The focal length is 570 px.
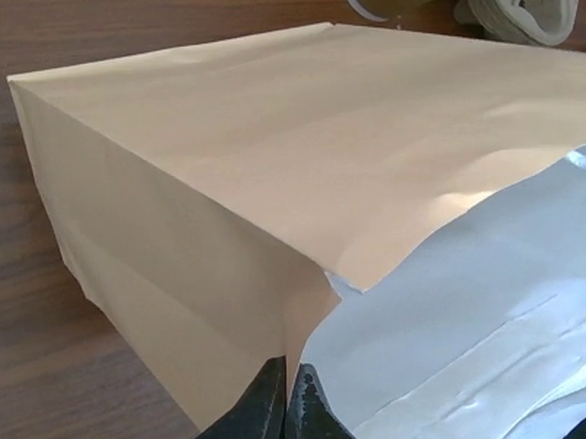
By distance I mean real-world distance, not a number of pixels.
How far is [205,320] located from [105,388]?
0.711 feet

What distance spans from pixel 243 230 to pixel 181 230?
1.57 inches

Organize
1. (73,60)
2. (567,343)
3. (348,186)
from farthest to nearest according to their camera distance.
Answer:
1. (73,60)
2. (567,343)
3. (348,186)

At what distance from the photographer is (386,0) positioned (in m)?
0.443

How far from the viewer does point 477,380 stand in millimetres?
251

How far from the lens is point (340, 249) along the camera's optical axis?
12.9cm

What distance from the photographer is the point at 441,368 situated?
254mm

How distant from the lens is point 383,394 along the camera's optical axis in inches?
9.35

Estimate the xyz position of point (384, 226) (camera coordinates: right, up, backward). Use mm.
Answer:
(22, -2, -136)

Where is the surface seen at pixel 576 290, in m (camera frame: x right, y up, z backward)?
(0.146, -0.036, -0.282)

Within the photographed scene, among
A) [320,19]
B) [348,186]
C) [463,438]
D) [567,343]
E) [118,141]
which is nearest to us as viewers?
[348,186]

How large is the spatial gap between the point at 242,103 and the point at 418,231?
0.132 meters

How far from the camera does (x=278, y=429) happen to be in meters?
0.093

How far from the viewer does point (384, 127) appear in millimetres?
199

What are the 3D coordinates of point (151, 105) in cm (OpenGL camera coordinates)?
(-6.0, 4.8, -25.1)

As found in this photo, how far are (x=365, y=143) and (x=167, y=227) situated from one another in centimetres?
7.0

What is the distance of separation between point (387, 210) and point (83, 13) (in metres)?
0.316

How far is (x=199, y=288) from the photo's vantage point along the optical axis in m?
0.181

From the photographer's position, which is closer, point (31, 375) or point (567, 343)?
point (567, 343)

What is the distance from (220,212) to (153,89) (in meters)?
0.140

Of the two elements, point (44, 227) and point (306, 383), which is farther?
point (44, 227)

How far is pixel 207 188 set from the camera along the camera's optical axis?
0.167 m
